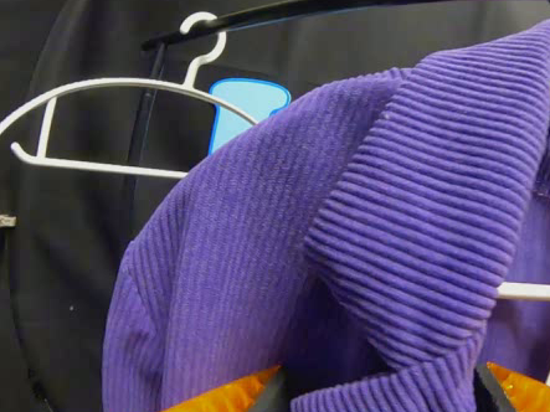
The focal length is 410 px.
Next: the purple ribbed jacket @ (288, 255) or the spot at (68, 138), which is closer to the camera? -> It looks like the purple ribbed jacket @ (288, 255) is nearer.
Find how much deeper the spot at (164, 9) is than the spot at (438, 37) in this image. -> Roughly 6.1 inches farther from the camera.
what is distance between the purple ribbed jacket @ (288, 255) and the spot at (113, 139) -> About 31.4 inches.
I need to know which is nearer the camera, the spot at (268, 58) or the spot at (85, 133). -> It's the spot at (268, 58).
I'd like to know the distance between the spot at (164, 9) and the spot at (268, 58). -> Roughly 12.2 inches.
From this vantage point, how far off is the spot at (154, 107)? -> 30.9 inches.
